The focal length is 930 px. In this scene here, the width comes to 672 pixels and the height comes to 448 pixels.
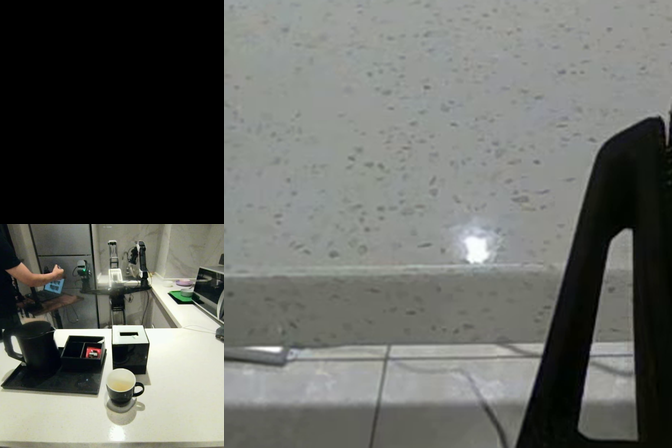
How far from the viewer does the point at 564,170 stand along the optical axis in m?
0.33

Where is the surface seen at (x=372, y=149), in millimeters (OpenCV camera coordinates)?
(-27, -28, 346)

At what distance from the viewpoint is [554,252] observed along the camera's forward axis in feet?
0.98

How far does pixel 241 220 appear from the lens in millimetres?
327

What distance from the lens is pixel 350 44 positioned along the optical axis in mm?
395

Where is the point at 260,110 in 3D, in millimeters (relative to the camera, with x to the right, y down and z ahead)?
(-70, -44, 369)

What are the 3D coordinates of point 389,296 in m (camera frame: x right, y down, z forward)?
(-0.018, 0.023, 0.305)

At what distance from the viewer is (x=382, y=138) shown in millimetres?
349

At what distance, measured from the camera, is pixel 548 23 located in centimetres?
39.0

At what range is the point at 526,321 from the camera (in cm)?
30.4

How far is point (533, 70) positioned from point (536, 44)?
0.02m

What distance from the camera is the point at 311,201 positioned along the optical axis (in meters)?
0.33

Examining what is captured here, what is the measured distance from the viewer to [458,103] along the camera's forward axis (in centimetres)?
36.0
